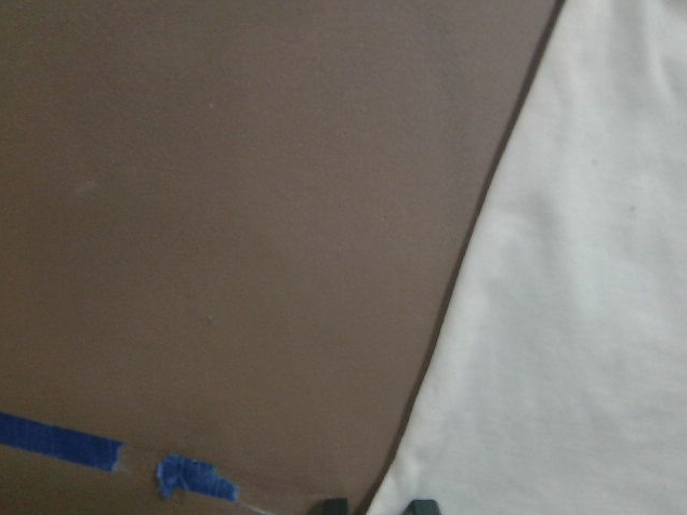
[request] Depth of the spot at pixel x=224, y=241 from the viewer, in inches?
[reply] 5.7 in
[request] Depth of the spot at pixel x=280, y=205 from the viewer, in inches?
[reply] 5.7 in
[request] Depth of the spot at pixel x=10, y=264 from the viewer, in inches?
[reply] 5.8 in
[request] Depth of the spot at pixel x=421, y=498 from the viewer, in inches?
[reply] 5.8 in
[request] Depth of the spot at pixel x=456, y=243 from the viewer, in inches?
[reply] 5.7 in
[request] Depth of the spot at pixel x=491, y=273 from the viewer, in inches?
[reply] 5.6 in
